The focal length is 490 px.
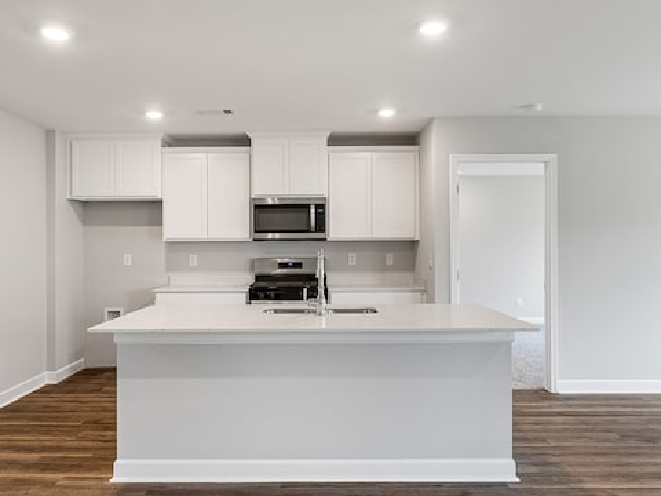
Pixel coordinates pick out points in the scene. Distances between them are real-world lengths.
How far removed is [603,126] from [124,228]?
4.65 meters

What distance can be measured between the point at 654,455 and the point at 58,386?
459 cm

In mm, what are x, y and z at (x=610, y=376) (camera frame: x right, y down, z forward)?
(2398, 1105, 4326)

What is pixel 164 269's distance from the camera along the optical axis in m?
5.12

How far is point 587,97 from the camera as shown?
376cm

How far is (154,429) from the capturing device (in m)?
2.59

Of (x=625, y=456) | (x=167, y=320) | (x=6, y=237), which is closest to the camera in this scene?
(x=167, y=320)

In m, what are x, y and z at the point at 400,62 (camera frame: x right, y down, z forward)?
(0.41, -1.11, 2.97)

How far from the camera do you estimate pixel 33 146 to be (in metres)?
4.29

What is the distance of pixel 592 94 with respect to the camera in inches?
145

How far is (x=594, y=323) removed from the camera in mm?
4320

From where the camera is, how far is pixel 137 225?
5.10 meters

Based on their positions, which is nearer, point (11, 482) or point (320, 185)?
point (11, 482)

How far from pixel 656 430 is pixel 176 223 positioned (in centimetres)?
425

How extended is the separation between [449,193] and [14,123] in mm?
3713

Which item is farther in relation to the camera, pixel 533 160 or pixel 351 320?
pixel 533 160

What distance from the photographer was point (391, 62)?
2968 mm

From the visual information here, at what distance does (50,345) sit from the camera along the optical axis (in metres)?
4.49

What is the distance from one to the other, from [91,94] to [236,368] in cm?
231

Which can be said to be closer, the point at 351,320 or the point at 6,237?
the point at 351,320

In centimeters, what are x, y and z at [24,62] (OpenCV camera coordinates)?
(-183, -110, 286)

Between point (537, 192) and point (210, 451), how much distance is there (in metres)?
7.05

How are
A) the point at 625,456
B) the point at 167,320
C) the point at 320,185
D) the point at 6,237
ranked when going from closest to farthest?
the point at 167,320 < the point at 625,456 < the point at 6,237 < the point at 320,185
